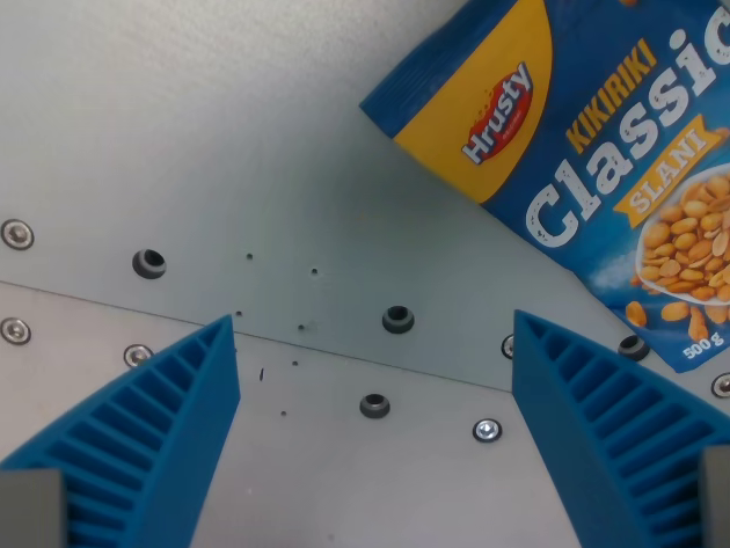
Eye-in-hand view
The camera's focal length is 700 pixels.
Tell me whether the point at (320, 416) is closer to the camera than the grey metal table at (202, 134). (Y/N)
N
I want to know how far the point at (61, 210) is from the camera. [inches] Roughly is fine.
15 in
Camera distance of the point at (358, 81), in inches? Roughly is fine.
13 in
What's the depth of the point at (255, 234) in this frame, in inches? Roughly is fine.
15 in
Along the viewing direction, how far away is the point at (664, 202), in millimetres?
335 mm
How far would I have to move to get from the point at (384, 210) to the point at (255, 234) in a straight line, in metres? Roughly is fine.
0.07 m
